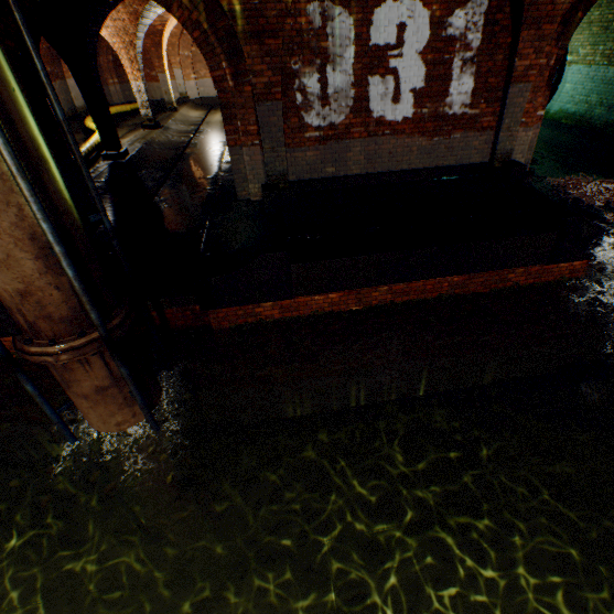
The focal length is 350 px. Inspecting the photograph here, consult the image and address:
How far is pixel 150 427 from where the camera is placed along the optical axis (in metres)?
5.38

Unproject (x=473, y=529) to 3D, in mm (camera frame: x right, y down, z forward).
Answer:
(3433, 4548, 7294)

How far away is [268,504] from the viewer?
7879 mm

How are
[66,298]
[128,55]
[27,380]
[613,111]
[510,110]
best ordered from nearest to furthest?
[66,298] < [27,380] < [510,110] < [613,111] < [128,55]

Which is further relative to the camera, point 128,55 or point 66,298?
point 128,55

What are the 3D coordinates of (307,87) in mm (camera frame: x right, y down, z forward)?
(11, -4134, 6447)

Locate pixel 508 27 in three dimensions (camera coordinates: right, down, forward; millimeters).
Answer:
(3785, -5252, 6182)

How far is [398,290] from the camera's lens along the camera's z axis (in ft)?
22.2

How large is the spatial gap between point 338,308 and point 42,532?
25.2 feet

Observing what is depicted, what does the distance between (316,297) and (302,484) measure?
439 centimetres

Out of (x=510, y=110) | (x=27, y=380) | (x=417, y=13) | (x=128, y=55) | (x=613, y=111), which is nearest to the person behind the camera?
(x=27, y=380)

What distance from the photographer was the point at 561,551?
6.88m

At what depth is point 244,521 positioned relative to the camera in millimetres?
7696

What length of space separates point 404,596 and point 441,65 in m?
10.0

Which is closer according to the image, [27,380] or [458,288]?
[27,380]

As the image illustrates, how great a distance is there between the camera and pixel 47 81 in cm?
345

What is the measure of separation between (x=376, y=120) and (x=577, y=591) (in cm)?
963

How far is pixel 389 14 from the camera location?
5902mm

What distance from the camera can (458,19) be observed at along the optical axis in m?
6.04

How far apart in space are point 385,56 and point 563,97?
8.80 meters

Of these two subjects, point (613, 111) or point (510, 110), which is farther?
point (613, 111)

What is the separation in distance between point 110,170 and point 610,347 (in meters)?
14.9

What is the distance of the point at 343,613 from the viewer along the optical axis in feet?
21.3
